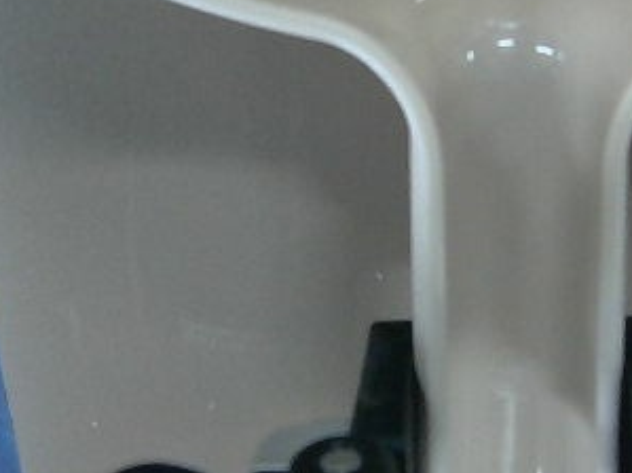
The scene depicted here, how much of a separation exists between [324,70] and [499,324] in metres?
0.075

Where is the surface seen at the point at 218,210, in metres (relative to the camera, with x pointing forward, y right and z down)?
(0.215, -0.020, -0.006)

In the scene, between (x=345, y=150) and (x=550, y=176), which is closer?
(x=550, y=176)

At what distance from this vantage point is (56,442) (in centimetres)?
24.3

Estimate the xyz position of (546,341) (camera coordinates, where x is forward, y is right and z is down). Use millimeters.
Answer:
(146, 34, 16)

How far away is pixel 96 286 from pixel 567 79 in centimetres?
12.4

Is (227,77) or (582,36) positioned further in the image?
(227,77)

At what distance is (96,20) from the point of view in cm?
20.1

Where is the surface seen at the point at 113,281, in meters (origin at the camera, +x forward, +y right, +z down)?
(0.224, -0.044, 0.009)

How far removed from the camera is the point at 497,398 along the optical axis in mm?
149

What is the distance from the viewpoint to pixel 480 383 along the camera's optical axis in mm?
148

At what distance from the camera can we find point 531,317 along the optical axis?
0.480 feet

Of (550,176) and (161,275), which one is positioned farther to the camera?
(161,275)

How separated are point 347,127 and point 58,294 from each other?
7.5 cm

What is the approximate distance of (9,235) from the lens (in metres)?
0.222

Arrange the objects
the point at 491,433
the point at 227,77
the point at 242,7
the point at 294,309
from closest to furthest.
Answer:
the point at 242,7 → the point at 491,433 → the point at 227,77 → the point at 294,309

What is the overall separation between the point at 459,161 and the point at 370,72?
0.202 feet

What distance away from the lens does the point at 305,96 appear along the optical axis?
0.202m

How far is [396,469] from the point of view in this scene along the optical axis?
0.387ft

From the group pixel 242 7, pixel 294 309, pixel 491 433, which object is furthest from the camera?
pixel 294 309

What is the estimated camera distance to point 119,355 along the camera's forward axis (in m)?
0.232
